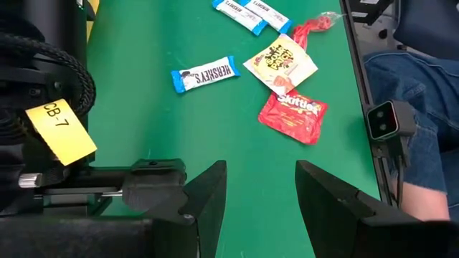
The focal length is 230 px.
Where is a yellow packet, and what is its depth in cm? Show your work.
Location: (282, 65)
Edge pixels: (262, 81), (303, 49)
Size in the image = sqrt((303 - 262)**2 + (81 - 49)**2) = 52 px
True size ~ 7.9 cm
Distance from the camera = focal length * true size / size in the image = 230 * 7.9 / 52 = 34.9 cm
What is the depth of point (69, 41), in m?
0.139
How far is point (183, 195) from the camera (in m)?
0.071
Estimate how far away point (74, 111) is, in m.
0.139
